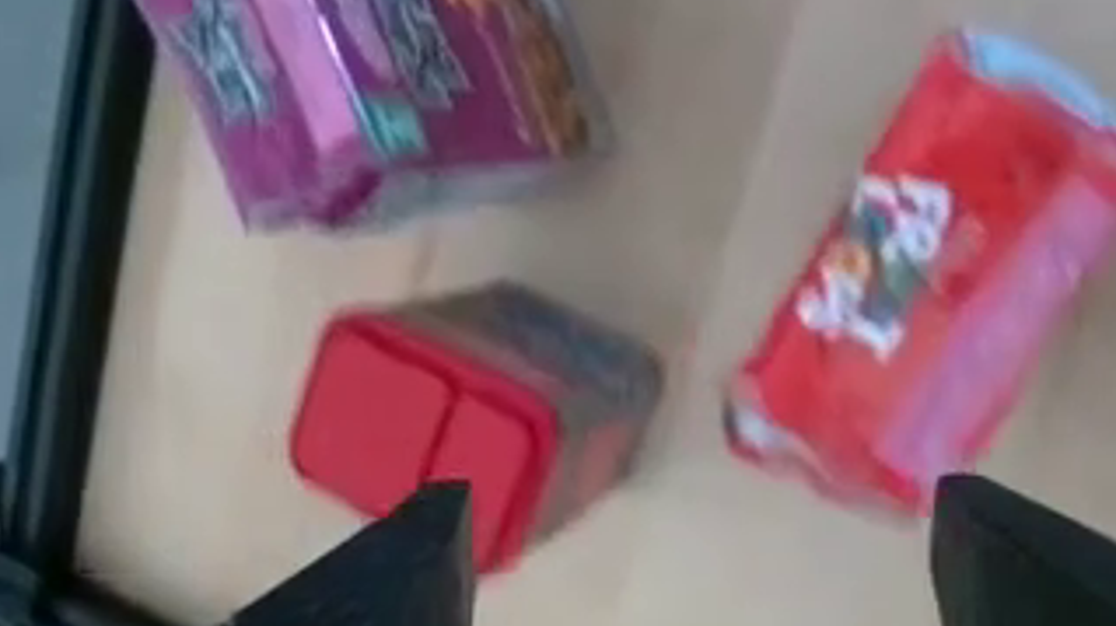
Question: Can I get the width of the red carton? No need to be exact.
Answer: 35 millimeters

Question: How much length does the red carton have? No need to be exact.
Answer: 72 millimeters

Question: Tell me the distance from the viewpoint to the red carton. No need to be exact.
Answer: 163 millimeters

